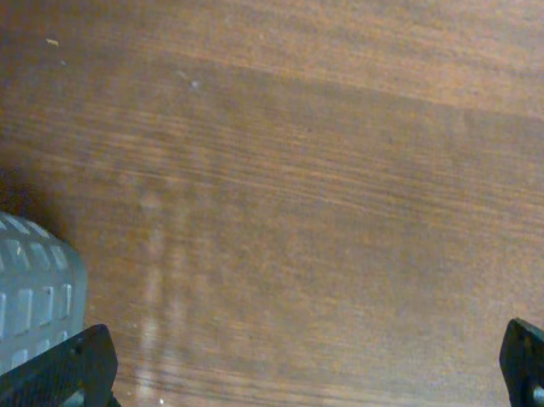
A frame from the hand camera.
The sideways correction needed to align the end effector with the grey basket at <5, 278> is 6.4 inches left.
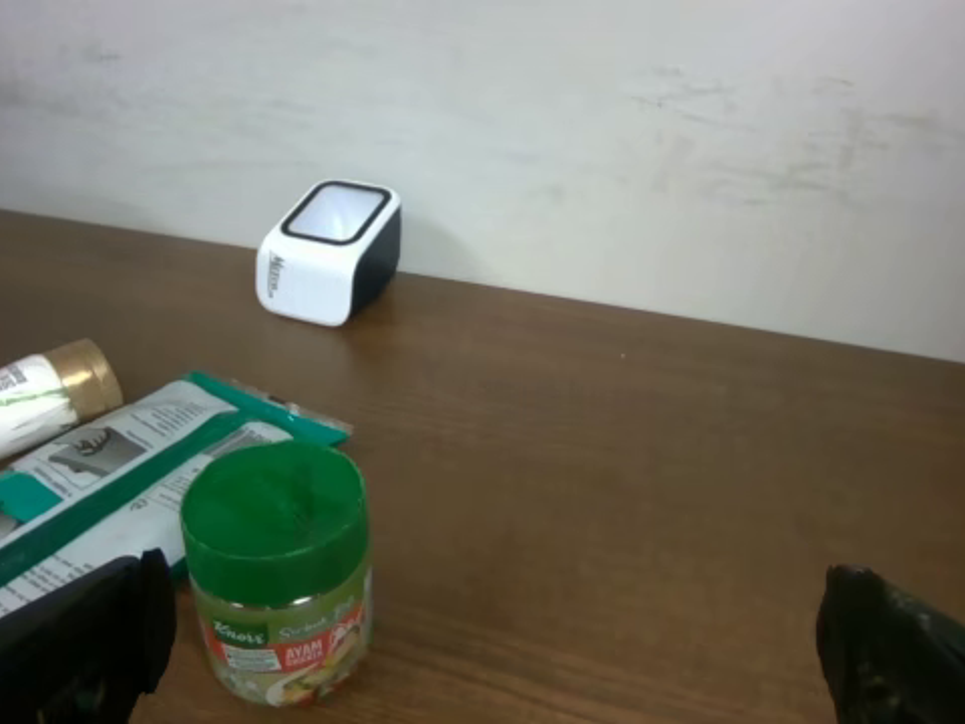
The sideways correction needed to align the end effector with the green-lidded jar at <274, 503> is 3.0 inches left.
